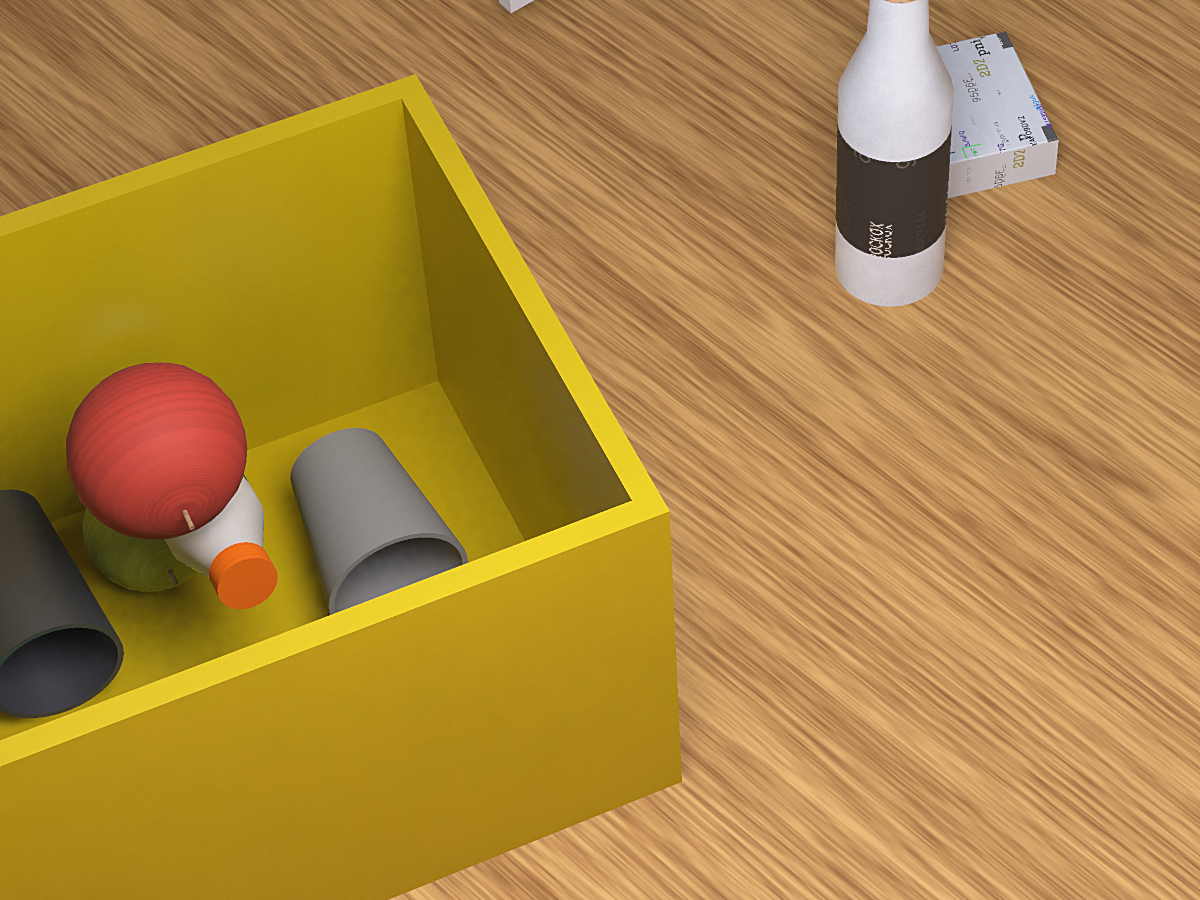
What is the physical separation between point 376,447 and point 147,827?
0.956 feet

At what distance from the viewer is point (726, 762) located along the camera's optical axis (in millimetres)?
1622

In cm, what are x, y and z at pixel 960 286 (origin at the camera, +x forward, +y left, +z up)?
(180.7, -19.8, 9.0)

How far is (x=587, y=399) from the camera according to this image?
1.485 m

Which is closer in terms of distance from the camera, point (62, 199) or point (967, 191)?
point (62, 199)

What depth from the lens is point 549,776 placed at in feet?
5.124

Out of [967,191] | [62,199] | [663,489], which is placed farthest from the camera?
[967,191]

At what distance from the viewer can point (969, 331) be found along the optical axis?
1787mm

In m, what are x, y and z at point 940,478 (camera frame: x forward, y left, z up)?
(1.726, -0.179, -0.015)

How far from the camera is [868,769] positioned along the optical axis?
5.302 ft

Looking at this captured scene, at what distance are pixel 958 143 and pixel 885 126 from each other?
151 millimetres

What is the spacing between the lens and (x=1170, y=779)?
160.5cm

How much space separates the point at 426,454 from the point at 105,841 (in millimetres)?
366

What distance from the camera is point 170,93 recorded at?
6.322 ft

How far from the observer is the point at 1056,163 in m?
1.861

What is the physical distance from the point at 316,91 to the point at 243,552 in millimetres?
452

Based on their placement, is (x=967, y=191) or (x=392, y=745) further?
(x=967, y=191)
